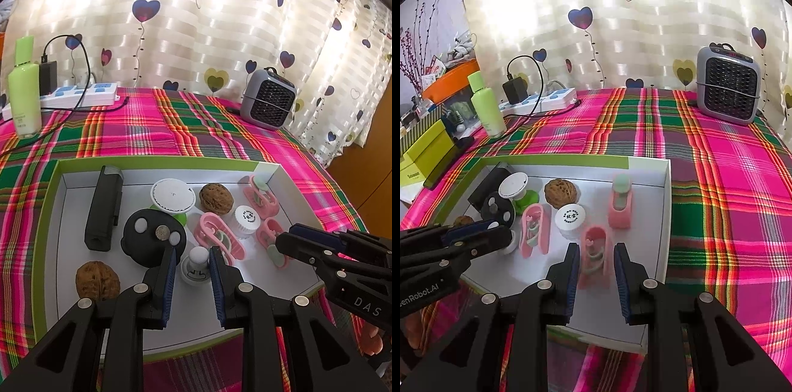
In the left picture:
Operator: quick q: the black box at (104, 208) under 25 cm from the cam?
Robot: Yes.
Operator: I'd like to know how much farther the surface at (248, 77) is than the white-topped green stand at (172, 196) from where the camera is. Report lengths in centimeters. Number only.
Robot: 31.9
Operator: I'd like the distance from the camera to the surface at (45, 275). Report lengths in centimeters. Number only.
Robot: 7.9
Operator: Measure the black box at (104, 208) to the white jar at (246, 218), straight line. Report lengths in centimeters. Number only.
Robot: 11.6
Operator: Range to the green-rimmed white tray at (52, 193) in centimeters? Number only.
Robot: 11.1
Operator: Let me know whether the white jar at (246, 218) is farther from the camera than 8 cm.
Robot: Yes.
